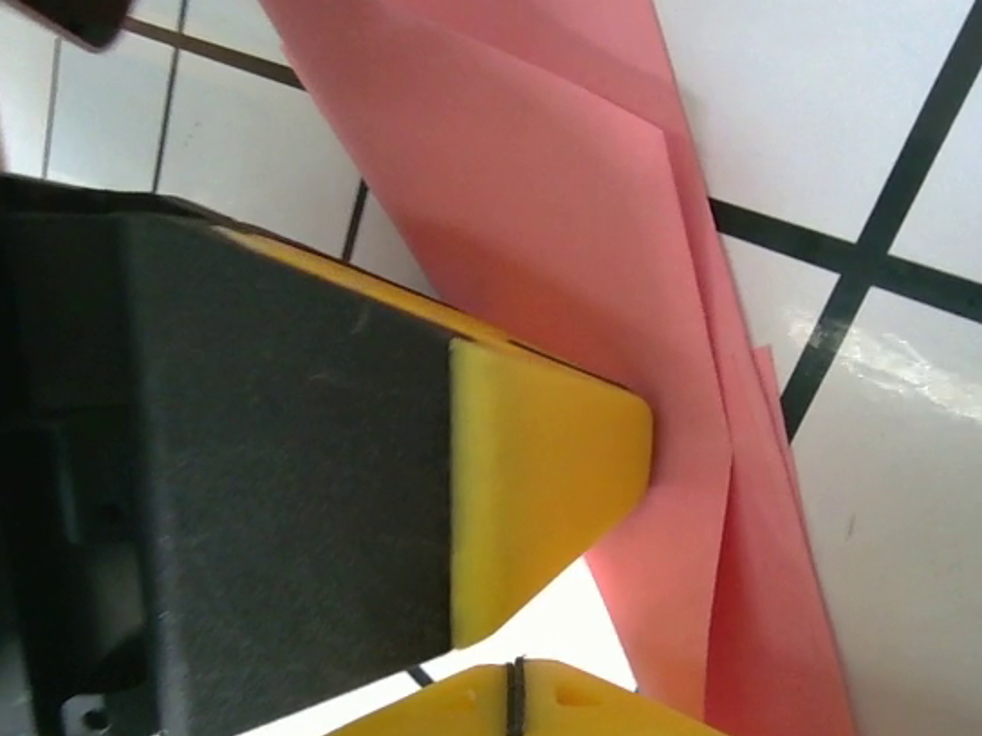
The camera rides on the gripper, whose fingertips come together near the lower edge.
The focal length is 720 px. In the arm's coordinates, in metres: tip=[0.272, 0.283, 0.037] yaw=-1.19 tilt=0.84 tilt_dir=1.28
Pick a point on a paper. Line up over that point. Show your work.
Paper: at (515, 134)
Going straight down, the gripper lands at: (622, 659)
Offset right in the picture ≈ -0.016 m
Offset up in the picture ≈ 0.087 m
Picture right, in the arm's axes = (cos(yaw), sin(yaw)) = (cos(-1.19), sin(-1.19)) = (0.372, -0.928)
Picture up, in the arm's axes = (-sin(yaw), cos(yaw)) = (0.928, 0.372)
Move = offset right * picture right + offset up * picture up = -0.016 * (0.372, -0.928) + 0.087 * (0.928, 0.372) = (0.075, 0.047) m
New position = tip + move = (0.272, 0.283) + (0.075, 0.047) = (0.347, 0.330) m
Distance to move = sqrt(0.075^2 + 0.047^2) = 0.089 m
Lined up already (within 0.02 m)? 0.089 >= 0.02, so no
